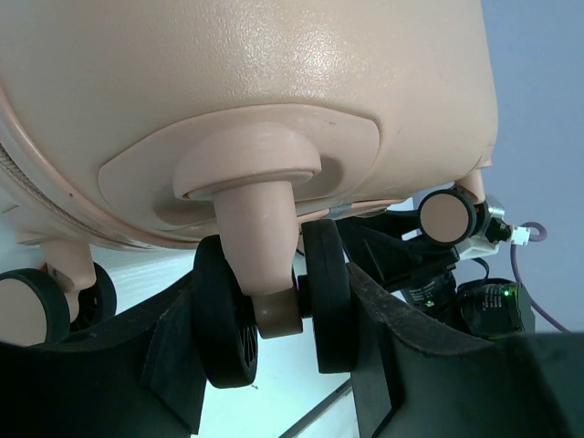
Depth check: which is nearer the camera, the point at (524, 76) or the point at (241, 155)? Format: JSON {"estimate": "point at (241, 155)"}
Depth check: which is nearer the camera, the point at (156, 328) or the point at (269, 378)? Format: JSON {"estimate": "point at (156, 328)"}
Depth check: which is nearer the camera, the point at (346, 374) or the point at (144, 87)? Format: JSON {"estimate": "point at (144, 87)"}
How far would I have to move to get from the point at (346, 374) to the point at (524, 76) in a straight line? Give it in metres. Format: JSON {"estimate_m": 0.66}
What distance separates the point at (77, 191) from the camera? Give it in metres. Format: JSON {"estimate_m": 0.11}
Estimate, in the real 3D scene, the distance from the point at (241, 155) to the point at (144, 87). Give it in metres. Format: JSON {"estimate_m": 0.03}
